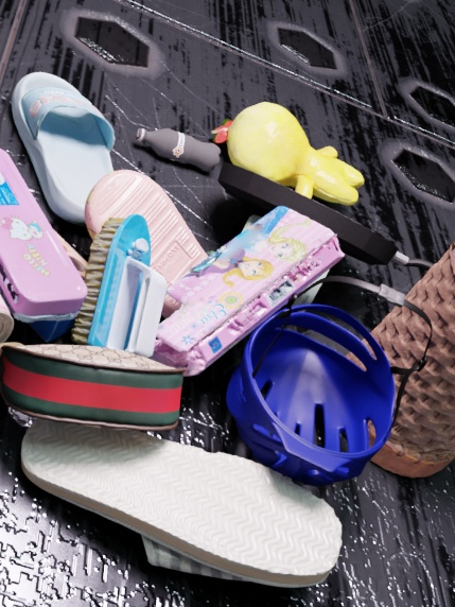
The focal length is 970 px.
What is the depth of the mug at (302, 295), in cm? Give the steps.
Edges: (246, 221), (313, 301)
Real span parallel to the image plane ≈ 12.0 cm
Apparent span = sqrt((313 - 246)^2 + (301 - 221)^2) = 104 px
Depth = focal length * real span / apparent span = 970 * 12.0 / 104 = 111.9 cm
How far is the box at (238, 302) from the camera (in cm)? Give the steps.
Edges: (154, 358), (322, 225)
Real span parallel to the image plane ≈ 21.0 cm
Apparent span = sqrt((322 - 154)^2 + (358 - 225)^2) = 214 px
Depth = focal length * real span / apparent span = 970 * 21.0 / 214 = 95.2 cm
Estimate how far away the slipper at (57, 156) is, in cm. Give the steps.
Edges: (24, 75), (83, 222)
Real span parallel to the image plane ≈ 18.0 cm
Apparent span = sqrt((83 - 24)^2 + (222 - 75)^2) = 158 px
Depth = focal length * real span / apparent span = 970 * 18.0 / 158 = 110.5 cm
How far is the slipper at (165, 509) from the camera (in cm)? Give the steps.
Edges: (33, 422), (334, 563)
Real span parallel to the image plane ≈ 27.3 cm
Apparent span = sqrt((334 - 33)^2 + (563 - 422)^2) = 332 px
Depth = focal length * real span / apparent span = 970 * 27.3 / 332 = 79.8 cm
